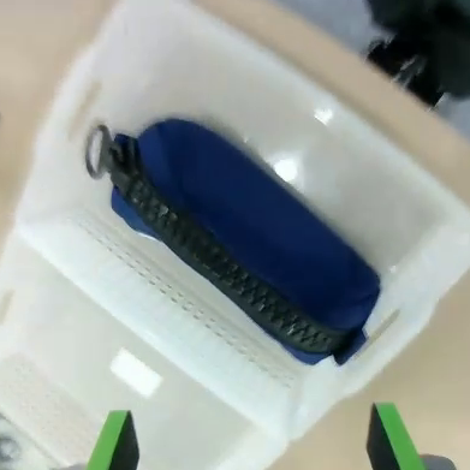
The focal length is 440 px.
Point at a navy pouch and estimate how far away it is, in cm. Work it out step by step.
Position in the image: (189, 189)
Edges: (121, 135), (362, 326)
Apparent span = sqrt((362 - 121)^2 + (326 - 135)^2) = 308 px
True span ≈ 20.7 cm
Depth = focal length * true span / apparent span = 440 * 20.7 / 308 = 29.6 cm
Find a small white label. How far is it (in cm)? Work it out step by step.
Position in the image: (128, 368)
Edges: (114, 357), (156, 389)
Apparent span = sqrt((156 - 114)^2 + (389 - 357)^2) = 53 px
True span ≈ 5.5 cm
Depth = focal length * true span / apparent span = 440 * 5.5 / 53 = 45.7 cm
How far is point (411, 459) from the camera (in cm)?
10.3
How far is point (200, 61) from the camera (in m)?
0.31
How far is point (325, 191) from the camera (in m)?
0.33
